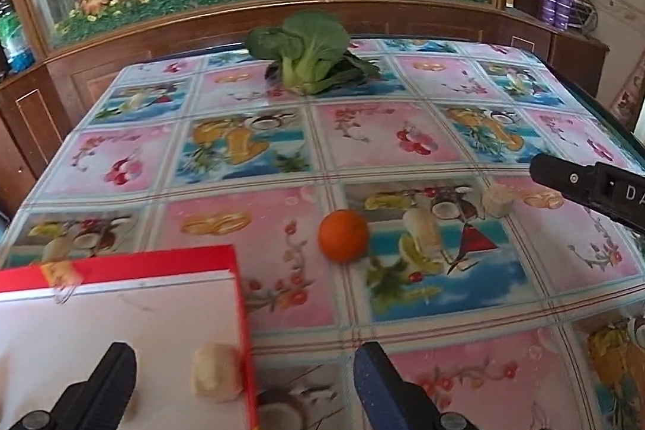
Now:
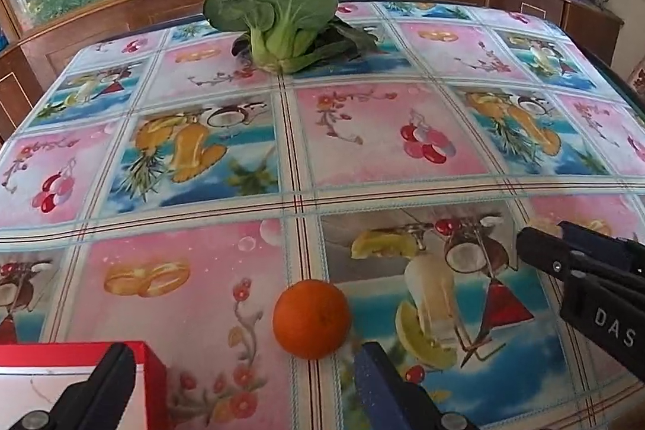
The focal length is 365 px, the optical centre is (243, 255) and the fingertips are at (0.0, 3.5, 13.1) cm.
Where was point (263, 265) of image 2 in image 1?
[304, 213]
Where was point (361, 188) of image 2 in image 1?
[370, 169]
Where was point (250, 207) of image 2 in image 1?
[291, 179]
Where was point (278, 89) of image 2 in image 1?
[304, 104]
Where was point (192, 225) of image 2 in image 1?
[249, 190]
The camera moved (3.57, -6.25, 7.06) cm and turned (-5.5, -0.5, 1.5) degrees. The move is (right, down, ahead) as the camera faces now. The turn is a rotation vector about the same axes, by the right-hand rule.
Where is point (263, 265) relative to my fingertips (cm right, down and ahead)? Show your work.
In image 1: (304, 213)
Lens distortion: small
Corrected for the turn = (304, 213) rotated by (5.5, 0.5, -1.5) degrees = (307, 175)
Parallax in y = 175 − 265 = -90 px
Pixels from centre = 175 − 255 = -80 px
Depth = (focal length × move down − pixels from centre × move ahead) ÷ parallax = (365 × (-6.25) − (-80) × 7.06) ÷ (-90) = (-2281.25 − (-564.8)) ÷ (-90) = -1716.45 ÷ (-90) = 19.1 cm
Right of the camera = (x − centre x) × depth ÷ focal length = (263 − 243) × 19.1 ÷ 365 = 1.0 cm
Down from the camera = (y − centre y) × depth ÷ focal length = (265 − 255) × 19.1 ÷ 365 = 0.5 cm
Offset = (right, down, depth) − fingertips = (1.0, 0.5, 19.1) − (0.0, 3.5, 13.1) = (1.0, -3.0, 6.0) cm
Between the fingers? no
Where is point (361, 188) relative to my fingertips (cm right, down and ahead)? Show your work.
In image 1: (370, 169)
Lens distortion: too large to triangulate
Depth by eye ≈ 20.9 cm
Right of the camera ≈ 7.1 cm
Down from the camera ≈ -4.1 cm
Offset = (right, down, depth) − fingertips = (7.1, -4.1, 20.9) − (0.0, 3.5, 13.1) = (7.1, -7.6, 7.8) cm
Between the fingers? no
